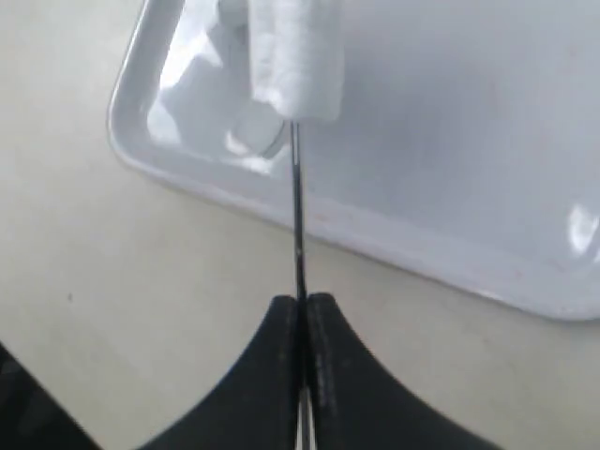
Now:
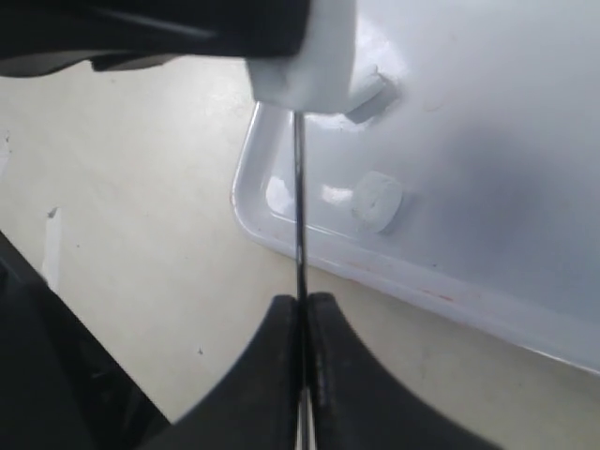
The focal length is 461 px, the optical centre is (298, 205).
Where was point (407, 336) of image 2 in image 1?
[283, 259]
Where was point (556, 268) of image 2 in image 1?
[422, 186]
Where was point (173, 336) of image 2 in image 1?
[39, 275]
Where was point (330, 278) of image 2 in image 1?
[211, 206]
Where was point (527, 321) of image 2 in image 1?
[393, 237]
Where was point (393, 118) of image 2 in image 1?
hidden
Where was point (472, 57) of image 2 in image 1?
out of view
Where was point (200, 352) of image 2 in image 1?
[68, 290]
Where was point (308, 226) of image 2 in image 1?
[191, 154]
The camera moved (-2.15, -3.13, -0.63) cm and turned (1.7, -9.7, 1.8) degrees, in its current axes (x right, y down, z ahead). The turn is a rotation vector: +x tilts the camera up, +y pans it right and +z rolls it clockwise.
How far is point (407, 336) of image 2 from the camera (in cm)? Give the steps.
Match in image 1: (283, 259)
Lens distortion: small
Corrected for the turn = (283, 259) rotated by (-1.7, 9.7, -1.8) degrees = (363, 273)
Disparity in y = 273 - 336 = -63 px
Pixels from centre = 273 - 205 = 68 px
Depth = (focal length * move down - pixels from centre * move ahead) / disparity = (461 * (-3.13) - 68 * (-0.63)) / (-63) = (-1442.93 - (-42.84)) / (-63) = -1400.09 / (-63) = 22.2 cm
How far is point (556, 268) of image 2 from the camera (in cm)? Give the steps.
Match in image 1: (422, 186)
Lens distortion: small
Corrected for the turn = (422, 186) rotated by (-1.7, 9.7, -1.8) degrees = (510, 194)
Disparity in y = 194 - 268 = -74 px
Pixels from centre = 194 - 205 = -11 px
Depth = (focal length * move down - pixels from centre * move ahead) / disparity = (461 * (-3.13) - (-11) * (-0.63)) / (-74) = (-1442.93 - 6.93) / (-74) = -1449.86 / (-74) = 19.6 cm
